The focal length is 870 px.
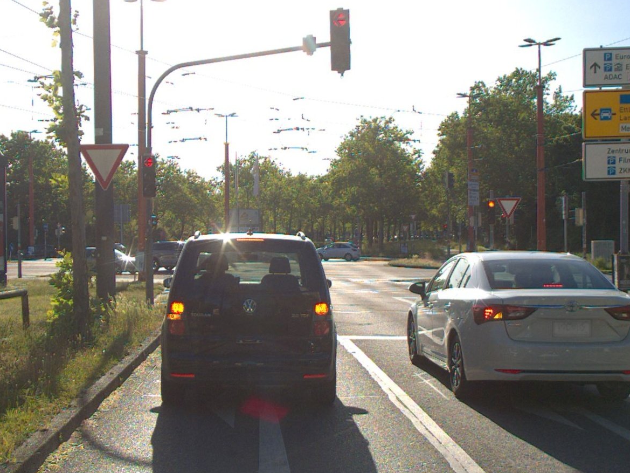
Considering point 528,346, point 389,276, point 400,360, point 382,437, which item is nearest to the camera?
point 382,437

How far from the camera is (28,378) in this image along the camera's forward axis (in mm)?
8373

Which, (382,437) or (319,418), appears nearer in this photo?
(382,437)

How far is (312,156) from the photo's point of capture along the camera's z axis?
4091 centimetres

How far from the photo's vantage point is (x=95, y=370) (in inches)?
371

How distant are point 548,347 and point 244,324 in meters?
2.83

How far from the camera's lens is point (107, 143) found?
14297 mm

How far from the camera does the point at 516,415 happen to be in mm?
8208

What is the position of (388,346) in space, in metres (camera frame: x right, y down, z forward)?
(1.13, 1.61, 13.49)

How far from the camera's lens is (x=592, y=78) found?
75.5 ft

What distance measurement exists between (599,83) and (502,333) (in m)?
16.3

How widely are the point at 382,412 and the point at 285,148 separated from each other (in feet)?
95.9

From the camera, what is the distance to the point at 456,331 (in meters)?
9.53

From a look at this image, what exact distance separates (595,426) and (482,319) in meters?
1.42

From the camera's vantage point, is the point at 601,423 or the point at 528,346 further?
the point at 528,346

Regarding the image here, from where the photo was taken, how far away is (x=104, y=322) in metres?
12.4

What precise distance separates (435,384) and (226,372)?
294 cm

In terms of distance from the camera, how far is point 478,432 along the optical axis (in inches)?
289

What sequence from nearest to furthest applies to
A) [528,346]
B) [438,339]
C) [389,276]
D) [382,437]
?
[382,437]
[528,346]
[438,339]
[389,276]

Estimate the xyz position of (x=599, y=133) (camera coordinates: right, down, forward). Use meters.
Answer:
(7.30, -2.52, 22.98)

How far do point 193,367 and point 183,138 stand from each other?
84.7ft

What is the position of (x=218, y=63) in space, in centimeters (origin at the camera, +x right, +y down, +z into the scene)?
(-197, -336, 1766)

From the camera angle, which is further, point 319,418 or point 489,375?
point 489,375
